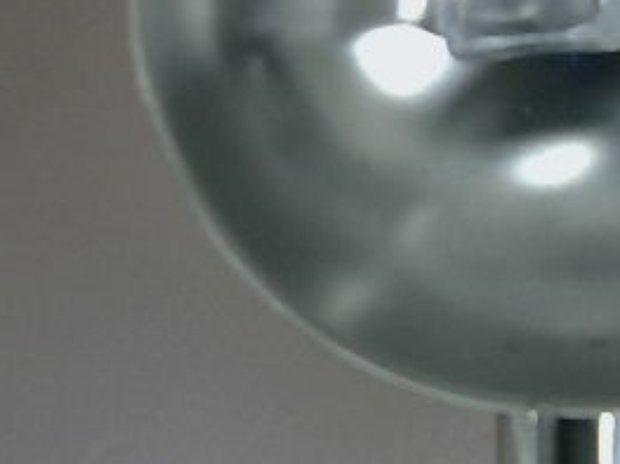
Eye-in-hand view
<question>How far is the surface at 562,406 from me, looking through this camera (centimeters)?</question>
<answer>11.2 cm.</answer>
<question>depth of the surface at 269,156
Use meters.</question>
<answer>0.130 m.</answer>
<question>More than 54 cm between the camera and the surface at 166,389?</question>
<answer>No.</answer>
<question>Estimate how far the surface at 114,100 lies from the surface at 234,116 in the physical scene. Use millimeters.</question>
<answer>200 mm.</answer>
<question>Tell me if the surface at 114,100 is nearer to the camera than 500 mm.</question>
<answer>Yes.</answer>
